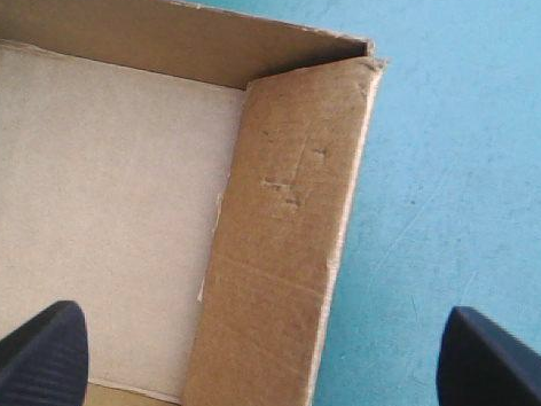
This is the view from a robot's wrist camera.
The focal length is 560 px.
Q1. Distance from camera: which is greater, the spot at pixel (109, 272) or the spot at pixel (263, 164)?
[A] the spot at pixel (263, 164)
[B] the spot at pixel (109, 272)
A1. [B] the spot at pixel (109, 272)

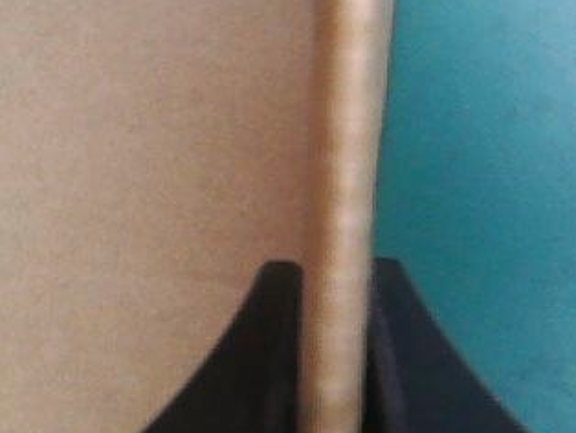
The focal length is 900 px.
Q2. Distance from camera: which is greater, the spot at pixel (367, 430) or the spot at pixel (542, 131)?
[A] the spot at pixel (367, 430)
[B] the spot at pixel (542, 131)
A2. [B] the spot at pixel (542, 131)

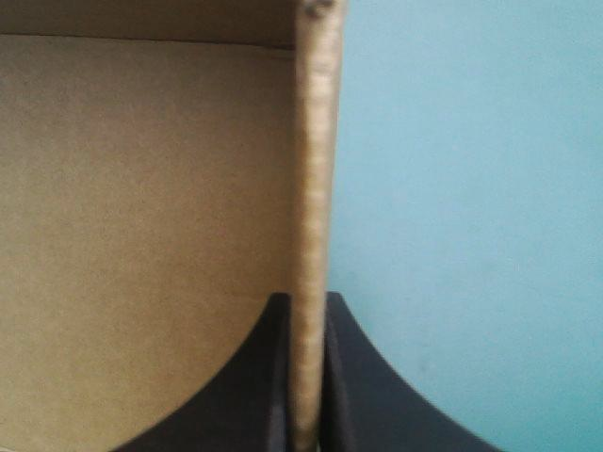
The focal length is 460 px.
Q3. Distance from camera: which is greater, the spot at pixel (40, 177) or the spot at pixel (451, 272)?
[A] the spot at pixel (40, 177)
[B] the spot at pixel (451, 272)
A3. [B] the spot at pixel (451, 272)

